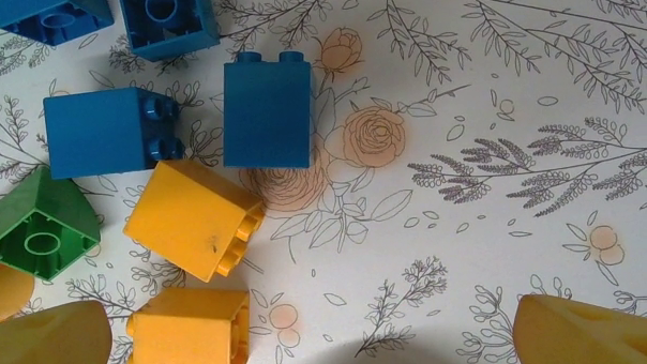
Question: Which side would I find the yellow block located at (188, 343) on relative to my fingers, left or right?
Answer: left

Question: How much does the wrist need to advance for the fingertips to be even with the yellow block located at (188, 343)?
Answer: about 1.7 inches

